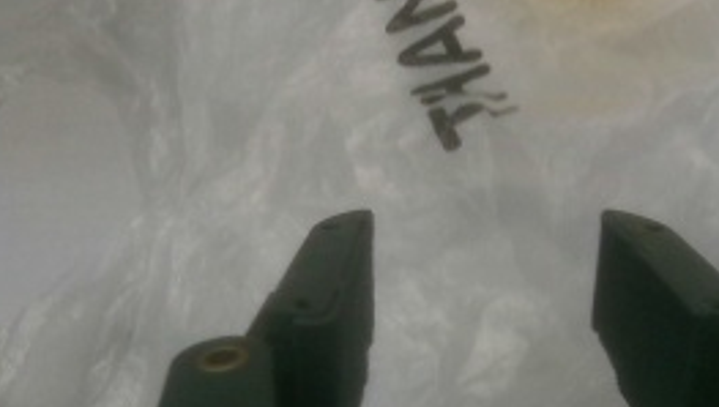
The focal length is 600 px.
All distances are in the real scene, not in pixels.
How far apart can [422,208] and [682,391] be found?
12.3cm

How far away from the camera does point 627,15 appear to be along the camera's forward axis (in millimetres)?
214

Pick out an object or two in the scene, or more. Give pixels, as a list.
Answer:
- film (307, 66)

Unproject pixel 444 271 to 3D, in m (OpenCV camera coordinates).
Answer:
(0.026, 0.021, 0.178)

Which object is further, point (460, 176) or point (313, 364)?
point (460, 176)

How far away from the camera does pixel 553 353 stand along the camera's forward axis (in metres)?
0.160

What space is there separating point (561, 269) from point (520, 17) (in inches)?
4.07

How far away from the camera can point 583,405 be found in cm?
15.2

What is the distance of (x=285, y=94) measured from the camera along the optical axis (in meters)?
0.224

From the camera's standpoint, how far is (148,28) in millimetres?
256

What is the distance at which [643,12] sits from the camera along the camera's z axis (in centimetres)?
21.4

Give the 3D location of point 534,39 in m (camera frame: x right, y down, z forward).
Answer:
(0.065, -0.061, 0.214)

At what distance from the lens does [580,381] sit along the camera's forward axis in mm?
155

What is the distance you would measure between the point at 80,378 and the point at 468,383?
0.371 ft

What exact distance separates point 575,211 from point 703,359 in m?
0.115

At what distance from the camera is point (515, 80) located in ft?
0.678

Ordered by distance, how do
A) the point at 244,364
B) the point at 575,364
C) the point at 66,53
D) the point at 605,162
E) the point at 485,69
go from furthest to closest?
the point at 66,53
the point at 485,69
the point at 605,162
the point at 575,364
the point at 244,364

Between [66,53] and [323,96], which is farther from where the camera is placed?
[66,53]
